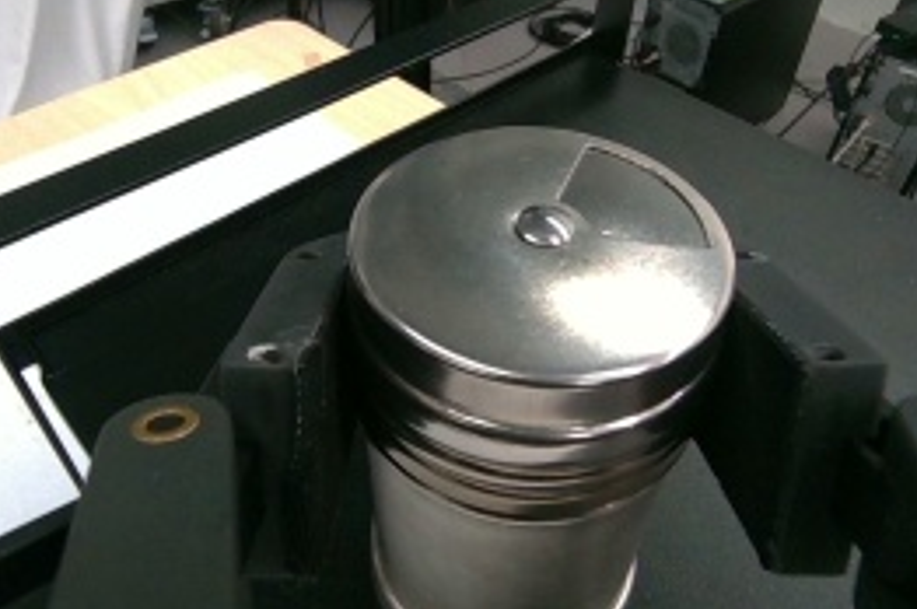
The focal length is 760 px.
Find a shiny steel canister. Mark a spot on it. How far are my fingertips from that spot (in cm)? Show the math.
Where the fingertips would meet: at (507, 294), depth ≈ 11.2 cm
Shiny steel canister: at (544, 271), depth ≈ 7.1 cm
Ahead = object depth - fingertip depth = 7.1 - 11.2 = -4.1 cm
Right of the fingertips ≈ 0.0 cm
Down from the fingertips ≈ -0.5 cm
Total distance = √(ahead² + right² + down²) = √((-4.1)² + 0.0² + (-0.5)²) = 4.1 cm
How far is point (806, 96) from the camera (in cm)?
178.1
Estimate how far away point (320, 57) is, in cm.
59.5
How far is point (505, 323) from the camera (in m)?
0.066
